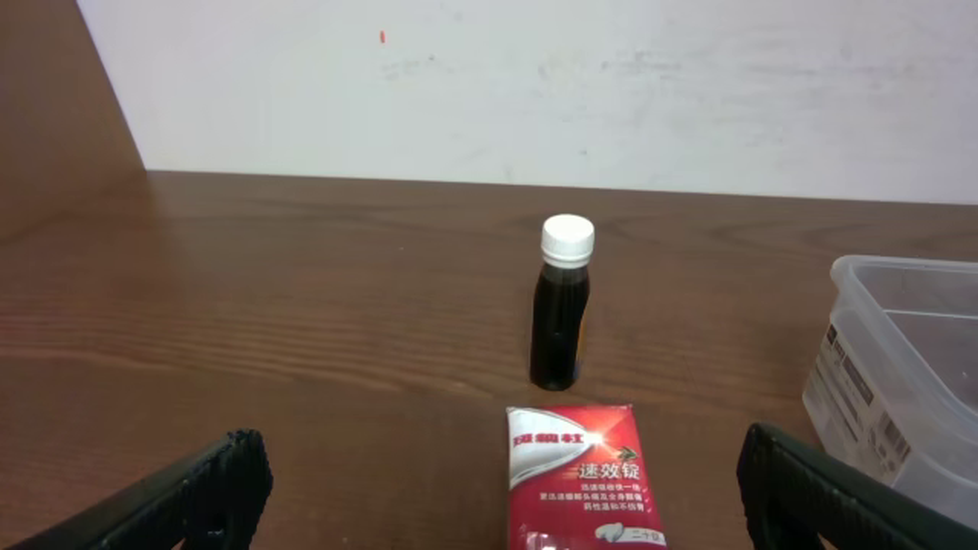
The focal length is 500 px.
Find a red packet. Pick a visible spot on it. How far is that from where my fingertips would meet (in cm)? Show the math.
Where the fingertips would meet: pixel (488, 451), depth: about 9.5 cm
Red packet: pixel (582, 503), depth: about 22.4 cm
Ahead = object depth - fingertip depth = 22.4 - 9.5 = 12.9 cm
Right of the fingertips: about 4.1 cm
Down from the fingertips: about 6.9 cm
Straight-line distance = sqrt(ahead^2 + right^2 + down^2) = sqrt(12.9^2 + 4.1^2 + 6.9^2) = 15.2 cm
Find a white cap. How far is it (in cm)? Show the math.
Position in the image: (569, 229)
Opposite edges: (567, 214), (567, 268)
Apparent size = 268 - 214 = 54 px
True size: about 3.2 cm
Distance = focal length * true size / apparent size = 500 * 3.2 / 54 = 29.6 cm
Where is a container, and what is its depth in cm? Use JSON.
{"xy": [891, 390], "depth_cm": 22.8}
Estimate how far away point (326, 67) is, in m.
0.564
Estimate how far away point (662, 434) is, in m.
0.301
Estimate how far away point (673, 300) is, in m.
0.414
